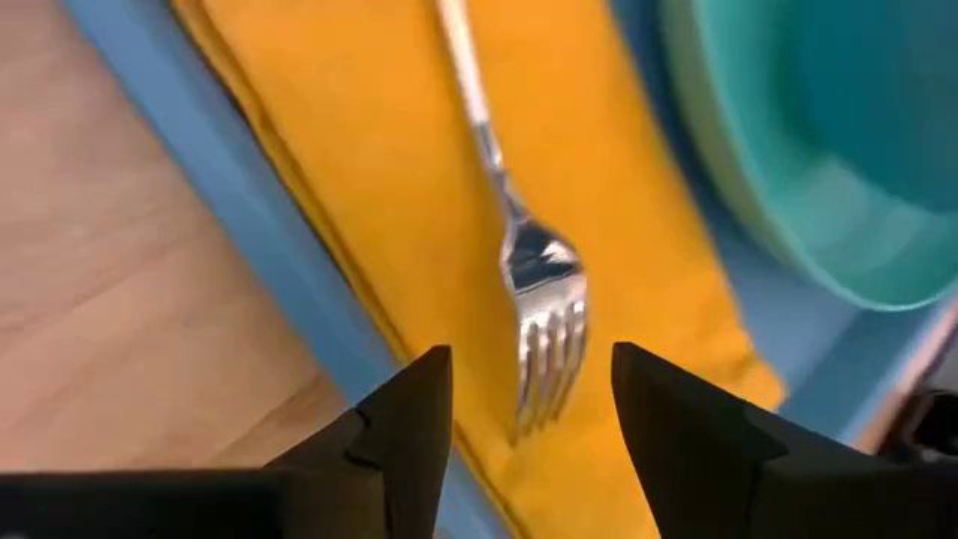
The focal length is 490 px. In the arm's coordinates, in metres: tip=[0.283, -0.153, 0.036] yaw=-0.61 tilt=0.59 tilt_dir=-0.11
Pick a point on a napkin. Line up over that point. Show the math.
Napkin: pixel (334, 66)
Going straight down, the gripper lands at: (466, 336)
Error right in the image ≈ -0.033 m
Error up in the image ≈ 0.068 m
Image right, in the arm's axes = (cos(yaw), sin(yaw)) = (cos(-0.61), sin(-0.61)) = (0.820, -0.573)
Image up, in the arm's axes = (-sin(yaw), cos(yaw)) = (0.573, 0.820)
Move = error right × image right + error up × image up = -0.033 × (0.820, -0.573) + 0.068 × (0.573, 0.820) = (0.012, 0.075) m
New position = tip + move = (0.283, -0.153) + (0.012, 0.075) = (0.295, -0.078) m
Length of the move = √(0.012² + 0.075²) = 0.076 m
Already lined up (within 0.02 m)? 0.076 ≥ 0.02, so no
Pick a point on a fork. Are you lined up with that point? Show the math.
Fork: pixel (541, 267)
Going straight down, the gripper lands at: (466, 336)
Error right in the image ≈ 0.014 m
Error up in the image ≈ 0.020 m
Image right, in the arm's axes = (cos(yaw), sin(yaw)) = (cos(-0.61), sin(-0.61)) = (0.820, -0.573)
Image up, in the arm's axes = (-sin(yaw), cos(yaw)) = (0.573, 0.820)
Move = error right × image right + error up × image up = 0.014 × (0.820, -0.573) + 0.020 × (0.573, 0.820) = (0.023, 0.008) m
New position = tip + move = (0.283, -0.153) + (0.023, 0.008) = (0.306, -0.145) m
Length of the move = √(0.023² + 0.008²) = 0.024 m
Lined up (within 0.02 m)? 0.024 ≥ 0.02, so no
